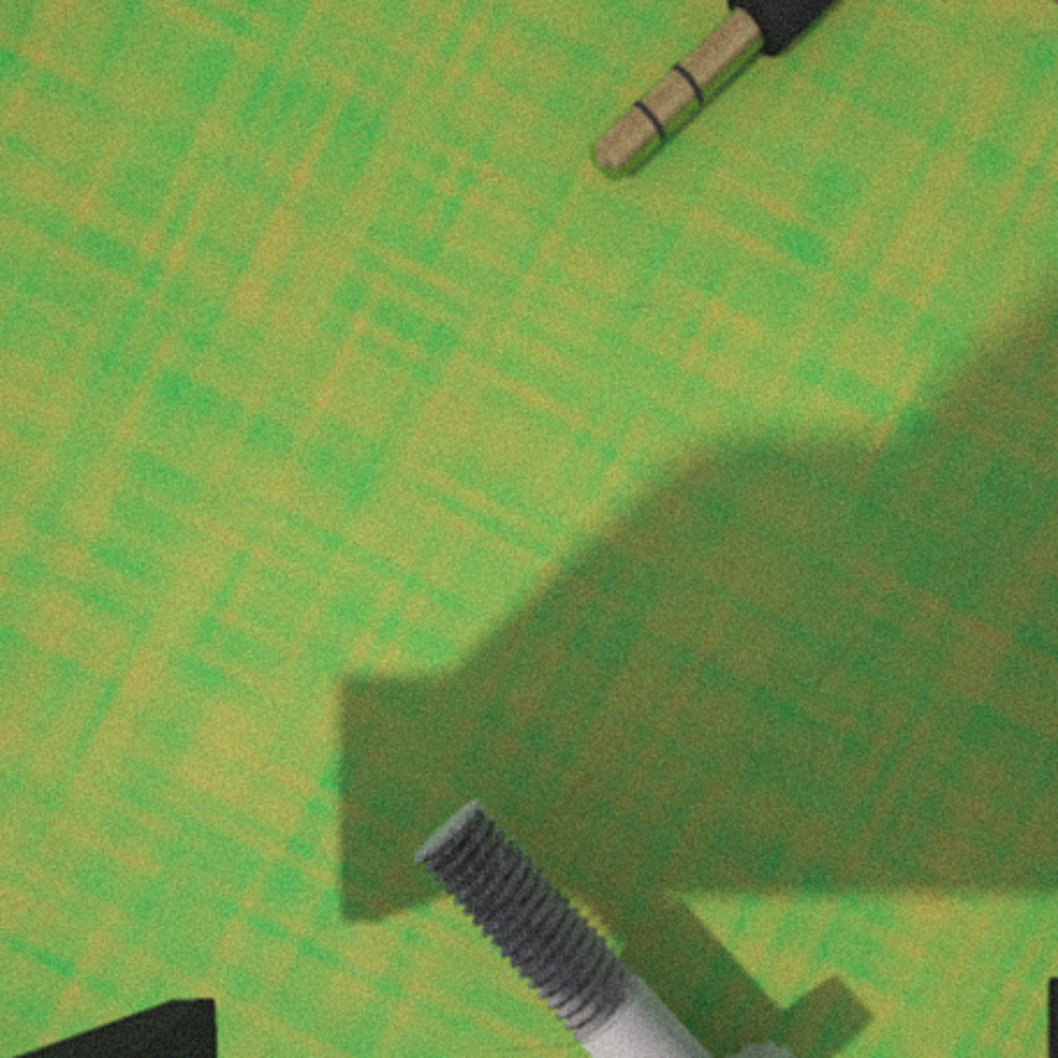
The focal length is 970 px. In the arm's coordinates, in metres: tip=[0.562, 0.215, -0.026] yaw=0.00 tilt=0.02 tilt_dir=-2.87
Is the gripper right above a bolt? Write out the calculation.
Bolt: pixel (603, 985)
Going straight down, the gripper lands at: (638, 983)
Offset right in the image ≈ -0.005 m
Offset up in the image ≈ 0.001 m
Image right, in the arm's axes = (cos(yaw), sin(yaw)) = (cos(0.00), sin(0.00)) = (1.000, 0.000)
Image up, in the arm's axes = (-sin(yaw), cos(yaw)) = (0.000, 1.000)
Move = offset right * image right + offset up * image up = -0.005 * (1.000, 0.000) + 0.001 * (0.000, 1.000) = (-0.005, 0.001) m
Target = tip + move = (0.562, 0.215) + (-0.005, 0.001) = (0.557, 0.216) m
Distance to move = sqrt((-0.005)^2 + 0.001^2) = 0.005 m
Lined up (within 0.02 m)? 0.005 < 0.02, so yes
